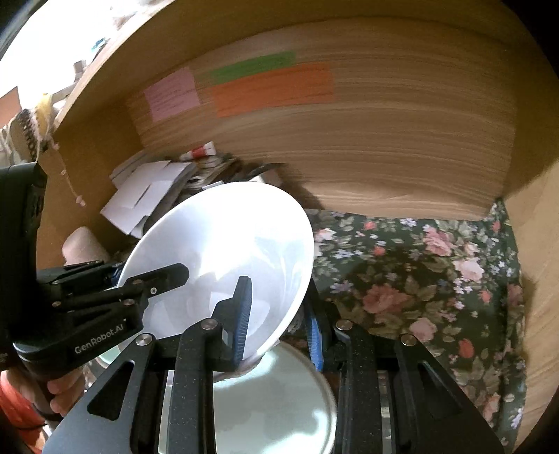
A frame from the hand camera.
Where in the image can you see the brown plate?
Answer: The camera can't see the brown plate from here.
Say the depth of the pale green dish at (275, 401). Give it in m. Tell me briefly.
Answer: 0.168 m from the camera.
What depth would a depth sensor at the camera report for the point at (125, 220) in m? Tell me briefly.
Answer: Approximately 0.290 m.
